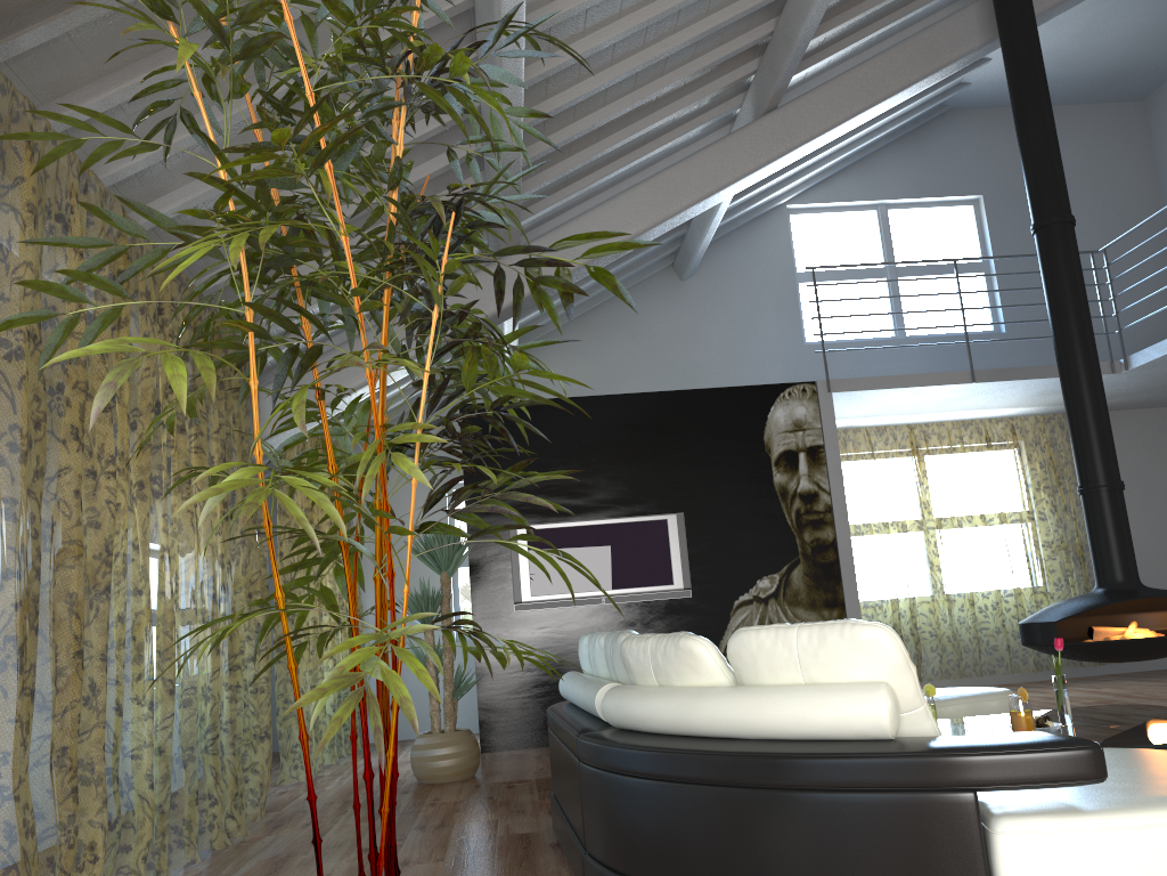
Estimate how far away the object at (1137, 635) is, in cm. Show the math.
Endpoints: (1096, 634), (1164, 634)
Actual size: about 38.5 cm
Size in the image = 1164 - 1096 = 68 px
Focal length: about 1010 px
Depth = focal length * actual size / size in the image = 1010 * 38.5 / 68 = 571.8 cm
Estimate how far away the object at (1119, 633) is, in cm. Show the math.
Endpoints: (1091, 634), (1157, 634)
Actual size: about 37.8 cm
Size in the image = 1157 - 1091 = 66 px
Depth = focal length * actual size / size in the image = 1010 * 37.8 / 66 = 578.5 cm
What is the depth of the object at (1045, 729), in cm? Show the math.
Endpoints: (1013, 726), (1063, 731)
Actual size: about 18.1 cm
Size in the image = sqrt((1063 - 1013)^2 + (731 - 726)^2) = 50 px
Depth = focal length * actual size / size in the image = 1010 * 18.1 / 50 = 365.6 cm
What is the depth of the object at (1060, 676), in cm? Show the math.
Endpoints: (1056, 636), (1064, 725)
Actual size: about 34.2 cm
Size in the image = sqrt((1064 - 1056)^2 + (725 - 636)^2) = 89 px
Depth = focal length * actual size / size in the image = 1010 * 34.2 / 89 = 388.1 cm
